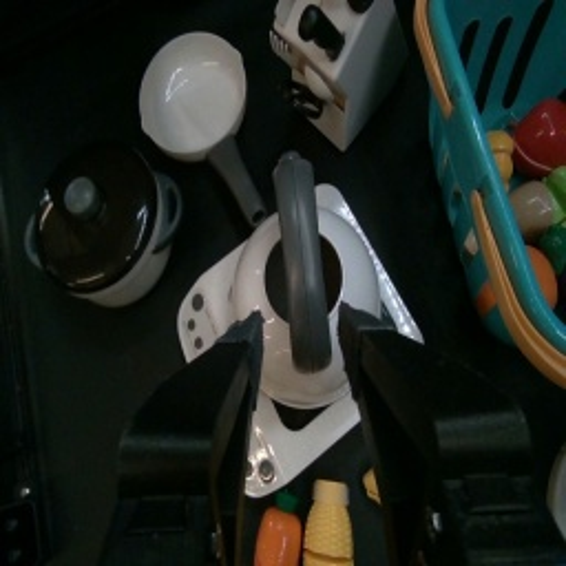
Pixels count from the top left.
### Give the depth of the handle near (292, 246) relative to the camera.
Around 197 mm

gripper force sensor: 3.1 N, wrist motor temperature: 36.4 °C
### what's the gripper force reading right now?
the gripper force sensor reads 3.1 N.

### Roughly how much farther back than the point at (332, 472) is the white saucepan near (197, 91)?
Around 103 mm

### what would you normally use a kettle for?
it's normally used for boiling water, like for tea.

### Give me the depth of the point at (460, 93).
Around 230 mm

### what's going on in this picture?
a black two-fingered gripper is reaching down over a toy kitchen set on a dark surface, with a basket of play food off to the side.

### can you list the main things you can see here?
there's a white kettle, a small pan, a lidded pot, a white utensil holder, a teal basket of toy food, a toy carrot and a toy corn cob.

